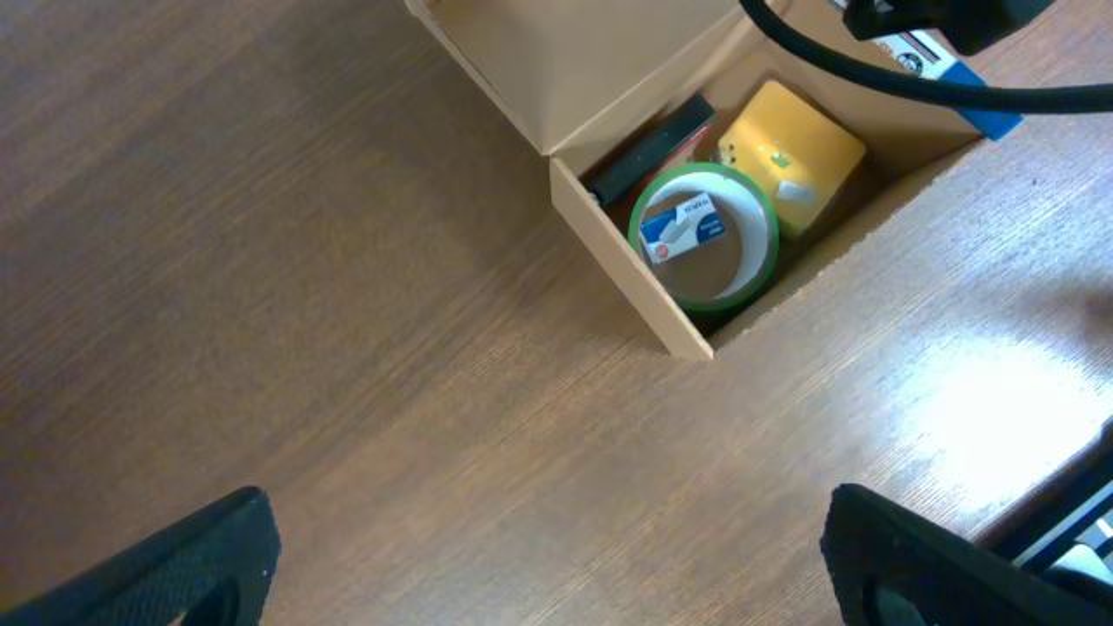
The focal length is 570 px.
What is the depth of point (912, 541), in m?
0.07
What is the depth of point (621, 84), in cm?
29.5
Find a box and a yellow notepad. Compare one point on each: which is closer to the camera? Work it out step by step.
Box: pixel (585, 66), depth ≈ 29.6 cm
Yellow notepad: pixel (786, 146), depth ≈ 36.8 cm
Compare the depths: 29.6 < 36.8
Closer: box
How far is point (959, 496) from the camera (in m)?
0.38
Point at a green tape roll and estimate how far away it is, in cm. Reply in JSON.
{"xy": [693, 179], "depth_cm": 34.2}
